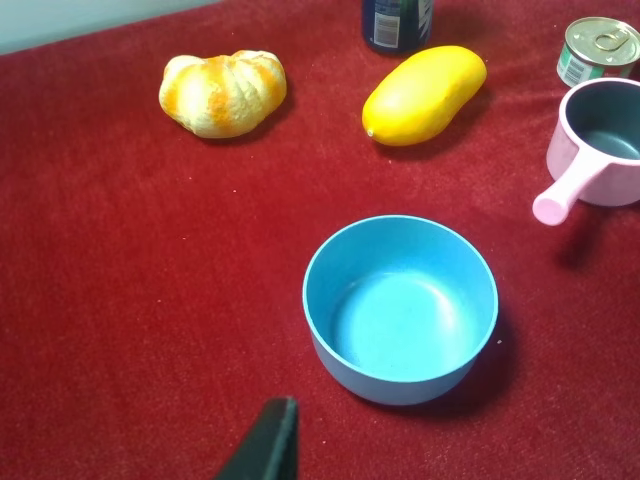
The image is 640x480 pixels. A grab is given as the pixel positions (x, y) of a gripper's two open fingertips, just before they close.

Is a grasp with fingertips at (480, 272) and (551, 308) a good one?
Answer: No

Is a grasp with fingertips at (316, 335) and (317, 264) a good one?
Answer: No

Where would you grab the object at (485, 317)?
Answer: [[365, 429], [375, 363]]

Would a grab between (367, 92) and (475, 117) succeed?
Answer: Yes

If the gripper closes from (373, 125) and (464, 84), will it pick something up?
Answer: No

